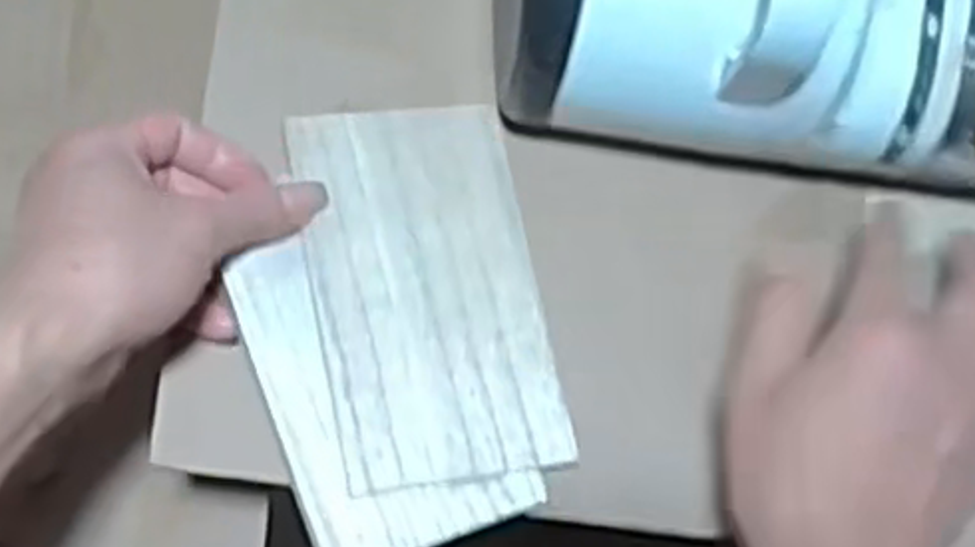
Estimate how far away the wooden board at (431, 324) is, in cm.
55.8
